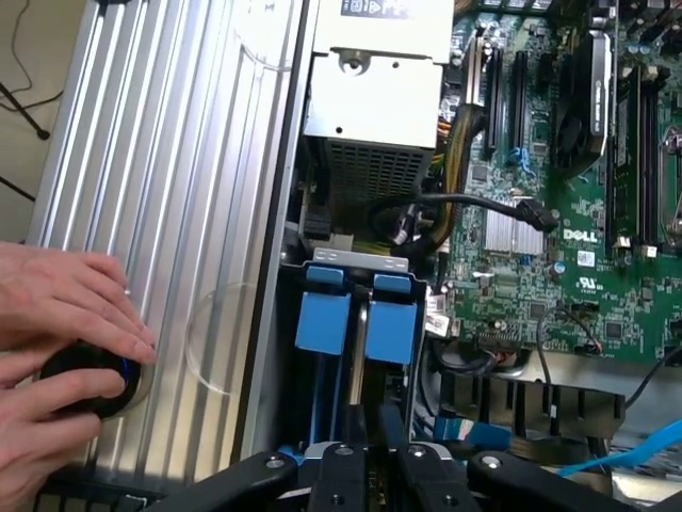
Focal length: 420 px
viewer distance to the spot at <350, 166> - 22.8 cm
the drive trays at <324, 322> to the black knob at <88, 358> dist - 21.3 cm
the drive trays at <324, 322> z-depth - 19.2 cm
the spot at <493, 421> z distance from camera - 24.3 cm
